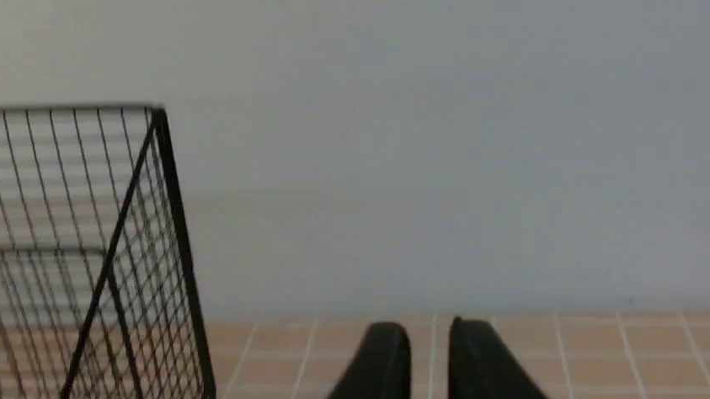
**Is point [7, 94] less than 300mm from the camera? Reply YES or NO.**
NO

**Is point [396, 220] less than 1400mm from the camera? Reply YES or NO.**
YES

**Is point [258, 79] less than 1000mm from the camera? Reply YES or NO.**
YES

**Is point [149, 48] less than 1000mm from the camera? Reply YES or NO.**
YES

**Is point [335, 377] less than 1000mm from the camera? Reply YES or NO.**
YES

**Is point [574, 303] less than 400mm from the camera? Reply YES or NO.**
NO

